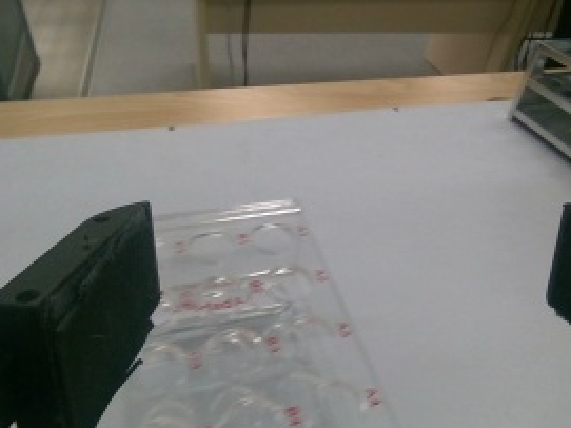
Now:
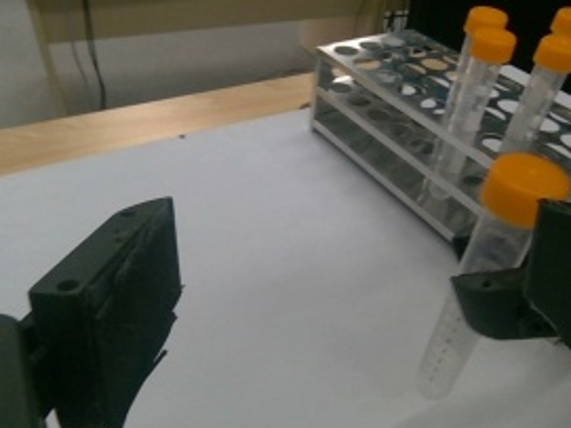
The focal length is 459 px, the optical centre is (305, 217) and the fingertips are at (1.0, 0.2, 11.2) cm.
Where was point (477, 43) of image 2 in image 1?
out of view
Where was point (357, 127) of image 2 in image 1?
[569, 116]
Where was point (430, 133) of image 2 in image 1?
out of view
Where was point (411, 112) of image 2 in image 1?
out of view
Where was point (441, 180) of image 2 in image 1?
out of view
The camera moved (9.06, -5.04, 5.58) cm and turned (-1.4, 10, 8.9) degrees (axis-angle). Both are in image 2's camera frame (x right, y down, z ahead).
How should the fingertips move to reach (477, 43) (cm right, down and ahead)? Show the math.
Same point in image 1: out of view, so can't triangulate
Estimated depth ~ 23.2 cm
Right of the camera = (x - centre x) * depth / focal length = (477 - 305) * 23.2 / 459 = 8.7 cm
Down from the camera = (y - centre y) * depth / focal length = (43 - 217) * 23.2 / 459 = -8.8 cm
From the fingertips = (right, down, depth) - fingertips = (8.7, -8.8, 23.2) - (1.0, 0.2, 11.2) = (7.7, -9.0, 12.0) cm
Between the fingers? no
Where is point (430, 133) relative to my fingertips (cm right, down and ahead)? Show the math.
Same point in image 1: out of view, so can't triangulate
Estimated depth ~ 29.6 cm
Right of the camera = (x - centre x) * depth / focal length = (430 - 305) * 29.6 / 459 = 8.1 cm
Down from the camera = (y - centre y) * depth / focal length = (133 - 217) * 29.6 / 459 = -5.4 cm
From the fingertips = (right, down, depth) - fingertips = (8.1, -5.4, 29.6) - (1.0, 0.2, 11.2) = (7.1, -5.6, 18.4) cm
Between the fingers? no
